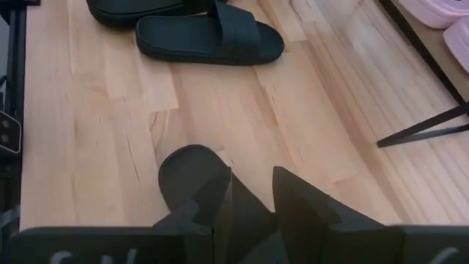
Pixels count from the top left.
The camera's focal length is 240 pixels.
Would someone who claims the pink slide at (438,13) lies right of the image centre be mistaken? No
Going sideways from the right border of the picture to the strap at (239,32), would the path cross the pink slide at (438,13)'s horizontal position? Yes
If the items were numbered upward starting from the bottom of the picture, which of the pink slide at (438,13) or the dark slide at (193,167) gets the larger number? The pink slide
